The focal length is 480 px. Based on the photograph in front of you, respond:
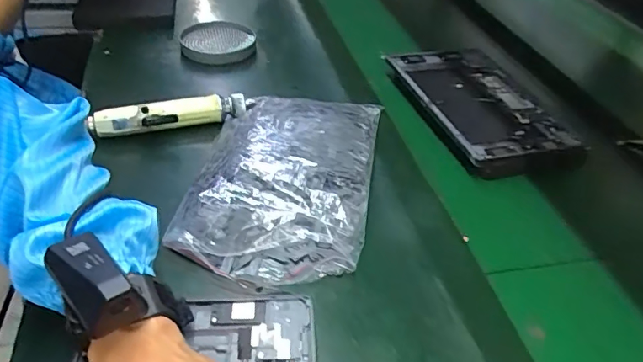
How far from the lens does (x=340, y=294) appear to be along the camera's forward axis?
0.418 metres

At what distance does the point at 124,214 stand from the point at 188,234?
85mm

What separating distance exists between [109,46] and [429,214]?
22.11 inches

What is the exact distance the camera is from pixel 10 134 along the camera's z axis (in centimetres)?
34.2

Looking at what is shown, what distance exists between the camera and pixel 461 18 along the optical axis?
3.366 ft

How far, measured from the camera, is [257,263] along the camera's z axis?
43.6cm

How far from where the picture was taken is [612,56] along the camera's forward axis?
1046 mm

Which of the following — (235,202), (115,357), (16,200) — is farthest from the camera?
(235,202)

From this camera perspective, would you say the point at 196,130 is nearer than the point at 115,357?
No

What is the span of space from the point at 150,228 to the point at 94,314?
0.300ft

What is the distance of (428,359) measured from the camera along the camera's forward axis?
0.373m

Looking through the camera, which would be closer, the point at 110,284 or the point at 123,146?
the point at 110,284

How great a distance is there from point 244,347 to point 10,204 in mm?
192

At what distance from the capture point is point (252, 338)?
0.349 metres

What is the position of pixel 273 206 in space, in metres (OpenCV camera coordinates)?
(-0.046, 0.024, 0.451)

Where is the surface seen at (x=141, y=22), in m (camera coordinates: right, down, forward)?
(-0.275, -0.243, 0.728)

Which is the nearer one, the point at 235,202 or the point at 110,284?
the point at 110,284

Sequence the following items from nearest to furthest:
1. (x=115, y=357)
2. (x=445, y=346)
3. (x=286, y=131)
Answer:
(x=115, y=357), (x=445, y=346), (x=286, y=131)

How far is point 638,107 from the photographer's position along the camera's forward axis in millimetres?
1016

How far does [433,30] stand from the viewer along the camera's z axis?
43.77 inches

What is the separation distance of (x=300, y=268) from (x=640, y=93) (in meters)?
0.944

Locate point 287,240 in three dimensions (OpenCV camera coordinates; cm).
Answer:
(-3.1, 5.5, 43.9)

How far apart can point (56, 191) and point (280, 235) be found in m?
0.185
